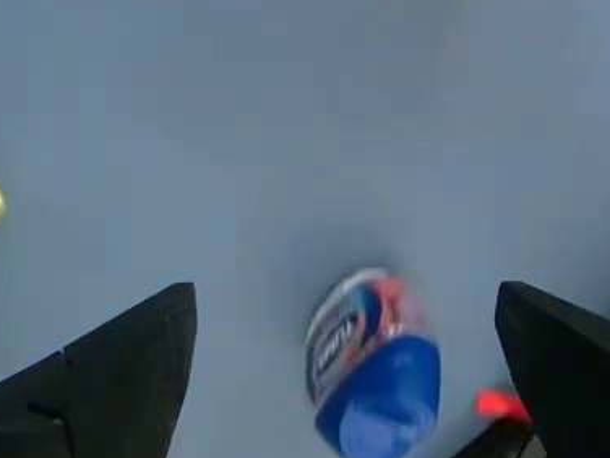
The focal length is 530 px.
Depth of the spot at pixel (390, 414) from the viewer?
~21.2 cm.
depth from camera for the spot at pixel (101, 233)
~27.7 cm.
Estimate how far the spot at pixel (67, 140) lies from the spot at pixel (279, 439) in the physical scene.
~21.5 cm.
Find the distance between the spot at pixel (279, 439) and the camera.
~33.4 cm.
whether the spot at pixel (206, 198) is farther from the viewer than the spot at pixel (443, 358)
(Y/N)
N.
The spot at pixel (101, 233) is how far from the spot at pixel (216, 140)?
~7.9 cm.
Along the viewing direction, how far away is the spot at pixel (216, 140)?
~26.1 cm.
